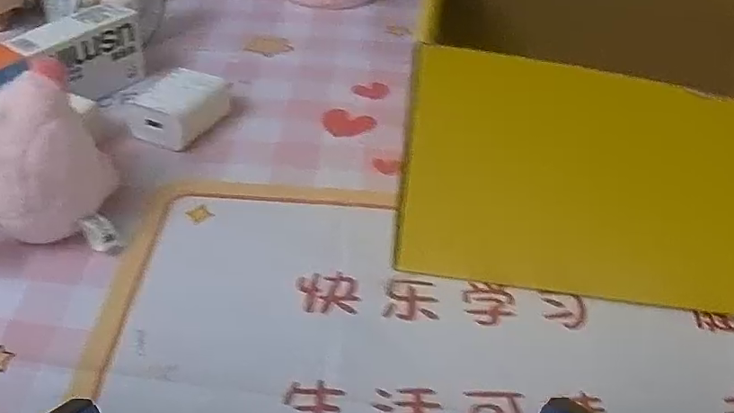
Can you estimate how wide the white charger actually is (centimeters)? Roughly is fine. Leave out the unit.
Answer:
6
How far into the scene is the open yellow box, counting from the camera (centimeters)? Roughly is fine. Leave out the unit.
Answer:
27
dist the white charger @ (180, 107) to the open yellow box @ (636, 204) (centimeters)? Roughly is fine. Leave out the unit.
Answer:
26
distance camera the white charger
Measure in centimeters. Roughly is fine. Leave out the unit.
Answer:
39
